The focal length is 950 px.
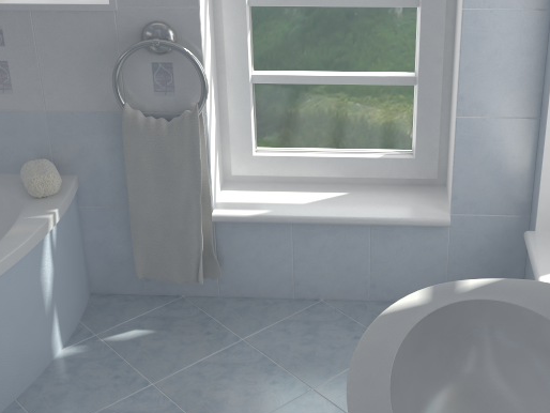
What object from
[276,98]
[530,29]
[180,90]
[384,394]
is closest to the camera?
[384,394]

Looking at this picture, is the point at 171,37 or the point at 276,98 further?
the point at 276,98

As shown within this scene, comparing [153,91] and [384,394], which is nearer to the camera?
[384,394]

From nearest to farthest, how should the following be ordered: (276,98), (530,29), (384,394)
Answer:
(384,394)
(530,29)
(276,98)

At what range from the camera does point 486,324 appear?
167cm

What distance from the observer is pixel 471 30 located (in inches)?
107

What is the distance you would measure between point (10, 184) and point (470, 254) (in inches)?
58.3

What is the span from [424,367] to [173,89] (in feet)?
5.03

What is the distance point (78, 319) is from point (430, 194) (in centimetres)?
122

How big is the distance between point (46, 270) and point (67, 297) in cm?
19

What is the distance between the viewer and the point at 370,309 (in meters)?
3.13

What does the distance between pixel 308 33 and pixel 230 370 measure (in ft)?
3.51

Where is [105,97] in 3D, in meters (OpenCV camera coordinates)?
(-0.52, -0.33, 2.93)

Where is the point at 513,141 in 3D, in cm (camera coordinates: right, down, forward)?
(72, -20, 286)

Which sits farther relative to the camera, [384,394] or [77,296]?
[77,296]

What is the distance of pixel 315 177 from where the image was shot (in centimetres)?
319

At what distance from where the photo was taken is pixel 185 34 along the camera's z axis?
9.22ft

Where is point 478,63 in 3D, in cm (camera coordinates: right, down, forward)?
(60, -42, 275)

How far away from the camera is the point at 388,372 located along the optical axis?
1479mm

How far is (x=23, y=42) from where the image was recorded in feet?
9.44

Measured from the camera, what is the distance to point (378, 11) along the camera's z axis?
9.58 feet

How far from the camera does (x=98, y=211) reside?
10.2ft

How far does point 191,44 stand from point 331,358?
3.41 feet
